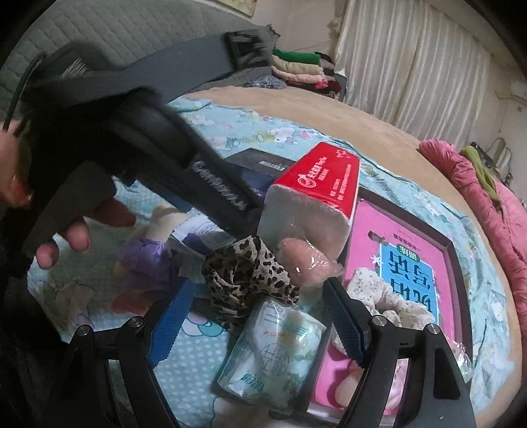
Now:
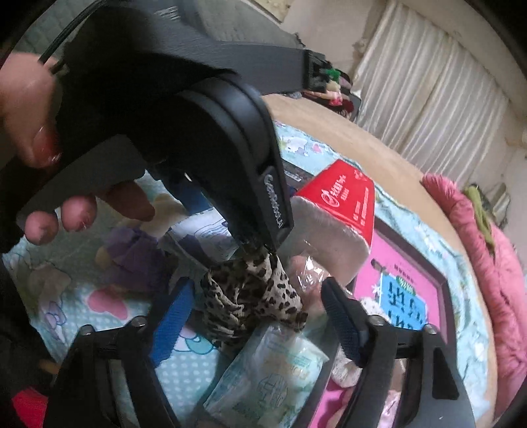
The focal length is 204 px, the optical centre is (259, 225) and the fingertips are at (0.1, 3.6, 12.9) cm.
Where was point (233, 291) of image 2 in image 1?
[228, 274]
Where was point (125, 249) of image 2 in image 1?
[135, 256]
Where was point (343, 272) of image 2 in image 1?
[331, 247]
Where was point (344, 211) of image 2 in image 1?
[320, 190]
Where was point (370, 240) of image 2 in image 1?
[350, 212]
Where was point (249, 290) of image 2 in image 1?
[242, 271]
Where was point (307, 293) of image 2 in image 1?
[301, 272]
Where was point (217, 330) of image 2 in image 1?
[222, 312]
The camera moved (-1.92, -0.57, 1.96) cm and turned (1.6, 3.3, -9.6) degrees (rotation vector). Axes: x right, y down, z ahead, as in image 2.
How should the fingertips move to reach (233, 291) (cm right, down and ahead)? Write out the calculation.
Same point in image 1: (228, 274)
Lens distortion: small
Without the rotation = (228, 274) rotated by (-1.6, -3.3, 9.6) degrees = (207, 274)
Shift in x = 207 − 233 = -26 px
Pixels from centre = 207 − 259 = -52 px
Depth = (focal length × move right − pixels from centre × move ahead) ÷ shift = (204 × (-1.92) − (-52) × 1.96) ÷ (-26) = (-391.68 − (-101.92)) ÷ (-26) = -289.76 ÷ (-26) = 11.1 cm
Right of the camera ≈ -1.5 cm
Down from the camera ≈ 3.8 cm
Offset = (right, down, depth) − fingertips = (-1.5, 3.8, 11.1) − (0.1, 3.6, 12.9) = (-1.6, 0.2, -1.8) cm
If I closed now, would that point be between the fingertips? yes
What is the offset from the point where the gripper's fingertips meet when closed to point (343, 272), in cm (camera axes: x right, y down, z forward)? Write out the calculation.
Same point in image 1: (331, 247)
Lens distortion: too large to triangulate
Depth by eye ≈ 14.3 cm
Right of the camera ≈ 6.3 cm
Down from the camera ≈ 3.6 cm
Offset = (right, down, depth) − fingertips = (6.3, 3.6, 14.3) − (0.1, 3.6, 12.9) = (6.2, 0.0, 1.4) cm
If I closed now, would that point be between the fingertips? no
